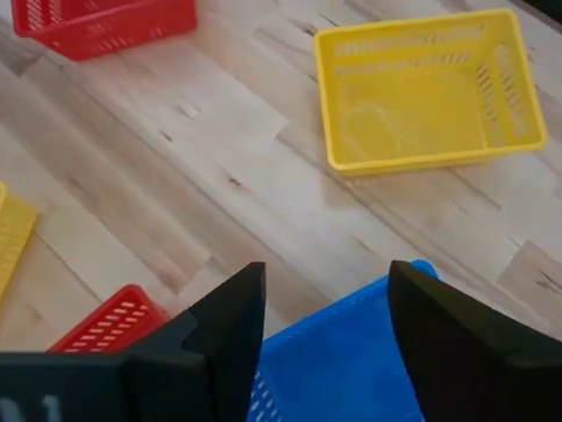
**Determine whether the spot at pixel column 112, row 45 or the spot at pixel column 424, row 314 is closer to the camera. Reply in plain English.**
Between the spot at pixel column 112, row 45 and the spot at pixel column 424, row 314, the one more in the foreground is the spot at pixel column 424, row 314.

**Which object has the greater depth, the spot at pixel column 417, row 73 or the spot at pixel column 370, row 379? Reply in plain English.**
Comparing how far the spot at pixel column 417, row 73 and the spot at pixel column 370, row 379 are from the camera, the farther is the spot at pixel column 417, row 73.

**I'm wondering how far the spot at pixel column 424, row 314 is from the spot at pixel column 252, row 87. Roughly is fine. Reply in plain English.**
Going straight from the spot at pixel column 252, row 87 to the spot at pixel column 424, row 314 covers 12 inches.

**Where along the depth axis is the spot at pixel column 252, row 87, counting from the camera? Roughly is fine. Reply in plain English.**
The spot at pixel column 252, row 87 appears at a camera distance of 14 inches.

